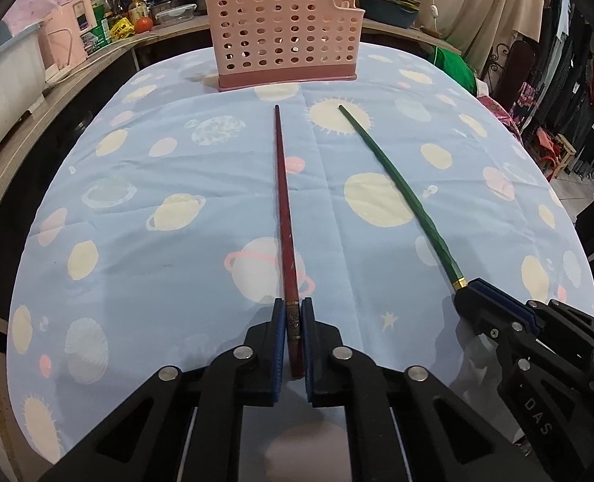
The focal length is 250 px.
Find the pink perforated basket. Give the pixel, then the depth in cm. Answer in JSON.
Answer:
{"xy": [282, 35], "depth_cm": 20.2}

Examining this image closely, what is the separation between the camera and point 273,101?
0.231 m

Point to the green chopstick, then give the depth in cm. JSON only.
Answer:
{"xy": [410, 195], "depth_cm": 16.8}

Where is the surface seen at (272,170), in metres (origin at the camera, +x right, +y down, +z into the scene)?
(-0.019, -0.053, 0.179)

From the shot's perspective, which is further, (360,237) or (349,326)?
(360,237)

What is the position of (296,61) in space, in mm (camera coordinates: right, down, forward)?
(0, -217, 238)

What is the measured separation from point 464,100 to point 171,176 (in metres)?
0.440

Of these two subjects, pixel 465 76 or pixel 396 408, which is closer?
pixel 396 408

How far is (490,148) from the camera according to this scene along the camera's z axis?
21.8 cm

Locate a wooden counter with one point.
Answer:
[53,102]

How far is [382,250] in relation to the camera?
0.147 m

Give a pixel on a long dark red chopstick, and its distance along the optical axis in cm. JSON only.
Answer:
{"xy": [283, 205], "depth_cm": 16.1}

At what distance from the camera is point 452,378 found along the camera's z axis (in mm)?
105

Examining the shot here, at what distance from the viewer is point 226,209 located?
16.0cm

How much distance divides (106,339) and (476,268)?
0.253 m

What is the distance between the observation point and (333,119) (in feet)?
0.709

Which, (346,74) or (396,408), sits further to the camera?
(346,74)

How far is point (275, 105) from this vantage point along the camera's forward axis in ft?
0.745

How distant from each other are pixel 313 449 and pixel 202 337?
0.276 feet

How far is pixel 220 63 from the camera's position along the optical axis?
22.2 cm

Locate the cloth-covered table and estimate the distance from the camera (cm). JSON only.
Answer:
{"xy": [140, 242], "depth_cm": 14.5}

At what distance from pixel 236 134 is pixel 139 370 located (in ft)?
0.652
